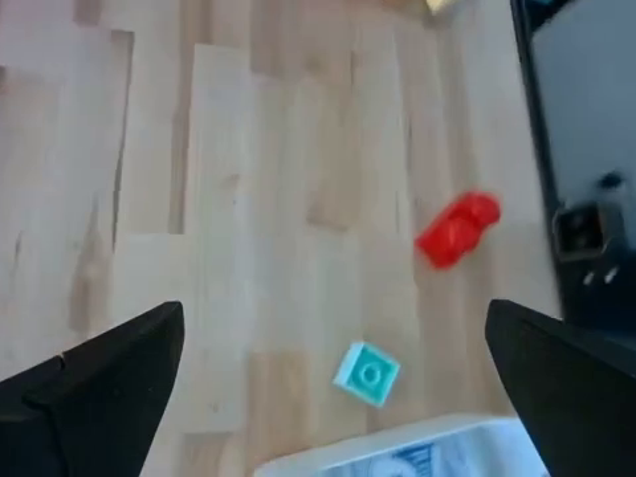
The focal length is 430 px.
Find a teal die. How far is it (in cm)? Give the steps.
Pixel: (369, 370)
Edge pixels: (342, 360), (391, 385)
Apparent size = √((391 − 342)² + (385 − 360)²) = 55 px
Physical size ≈ 3.6 cm
Depth = focal length × physical size / apparent size = 430 × 3.6 / 55 = 28.1 cm
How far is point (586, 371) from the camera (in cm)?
7.5
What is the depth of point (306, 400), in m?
0.293
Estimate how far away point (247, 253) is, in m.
0.305
